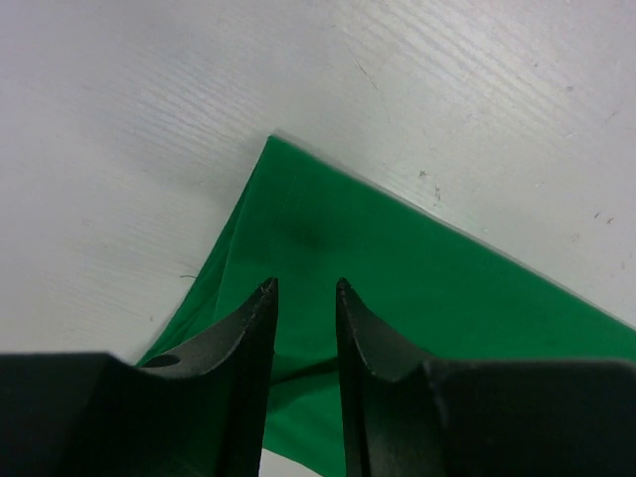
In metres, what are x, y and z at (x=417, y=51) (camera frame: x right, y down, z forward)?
(0.035, -0.072, 0.145)

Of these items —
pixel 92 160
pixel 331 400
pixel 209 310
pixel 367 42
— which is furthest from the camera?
pixel 331 400

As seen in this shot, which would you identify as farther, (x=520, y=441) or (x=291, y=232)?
(x=291, y=232)

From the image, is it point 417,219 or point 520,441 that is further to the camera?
point 417,219

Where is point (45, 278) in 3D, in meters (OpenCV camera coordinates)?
(-0.142, 0.019, 0.195)

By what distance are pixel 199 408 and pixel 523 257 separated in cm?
17.7

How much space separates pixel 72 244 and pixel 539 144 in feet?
0.716

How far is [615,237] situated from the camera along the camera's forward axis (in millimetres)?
186

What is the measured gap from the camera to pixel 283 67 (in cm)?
14.7

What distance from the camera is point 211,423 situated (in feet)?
0.223

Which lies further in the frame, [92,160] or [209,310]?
[209,310]

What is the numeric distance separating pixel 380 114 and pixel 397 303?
9.5cm

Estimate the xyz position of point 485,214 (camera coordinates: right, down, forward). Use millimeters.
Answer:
(75, -13, 179)

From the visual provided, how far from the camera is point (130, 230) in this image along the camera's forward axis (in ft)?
0.596

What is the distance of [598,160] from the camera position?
0.546 feet

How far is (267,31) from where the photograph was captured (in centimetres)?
14.1

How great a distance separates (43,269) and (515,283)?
9.37 inches

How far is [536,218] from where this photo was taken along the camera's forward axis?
180 mm

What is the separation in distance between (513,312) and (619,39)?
128 mm

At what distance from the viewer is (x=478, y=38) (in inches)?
5.62

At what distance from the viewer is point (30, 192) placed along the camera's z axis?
0.562ft

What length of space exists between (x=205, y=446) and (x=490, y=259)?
0.532 ft

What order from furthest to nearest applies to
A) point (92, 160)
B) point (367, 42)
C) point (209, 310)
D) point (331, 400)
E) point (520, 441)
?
point (331, 400) → point (209, 310) → point (92, 160) → point (367, 42) → point (520, 441)
